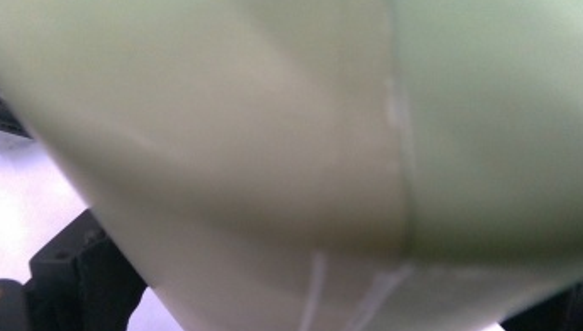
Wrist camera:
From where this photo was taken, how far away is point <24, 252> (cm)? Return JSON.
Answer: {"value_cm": 22.3}
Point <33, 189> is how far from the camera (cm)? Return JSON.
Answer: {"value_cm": 25.2}
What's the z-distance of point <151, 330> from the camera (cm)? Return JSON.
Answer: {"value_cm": 20.1}
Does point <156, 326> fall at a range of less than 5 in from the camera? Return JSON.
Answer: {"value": false}
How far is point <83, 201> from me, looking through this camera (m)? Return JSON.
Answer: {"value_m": 0.248}
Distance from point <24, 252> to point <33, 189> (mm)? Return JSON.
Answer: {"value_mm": 50}
